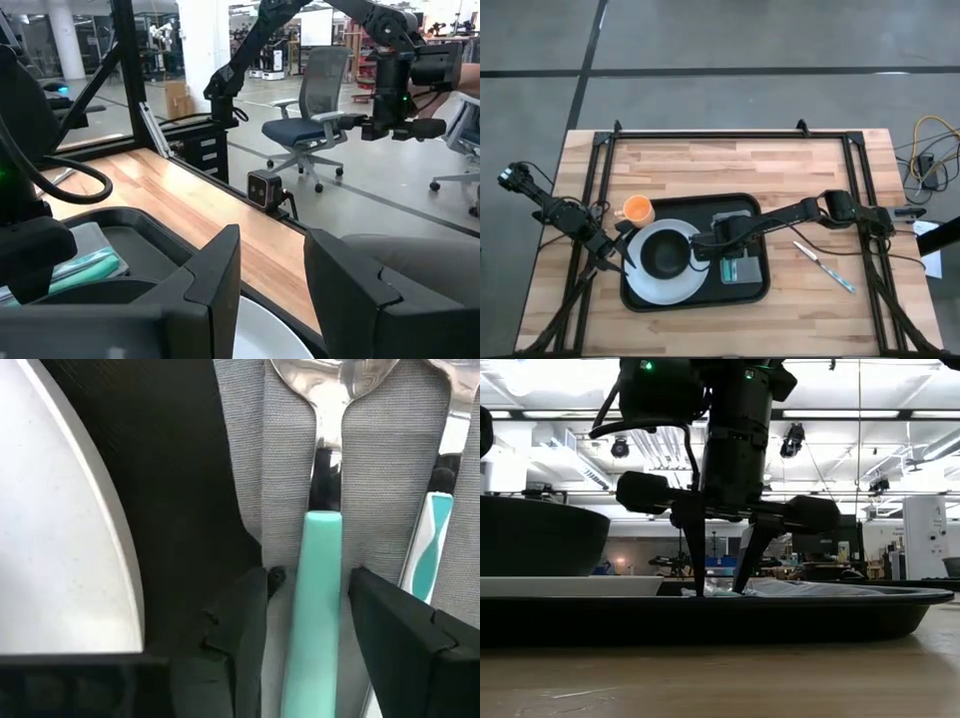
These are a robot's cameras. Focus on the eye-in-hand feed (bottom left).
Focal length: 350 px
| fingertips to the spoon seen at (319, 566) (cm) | 1.2 |
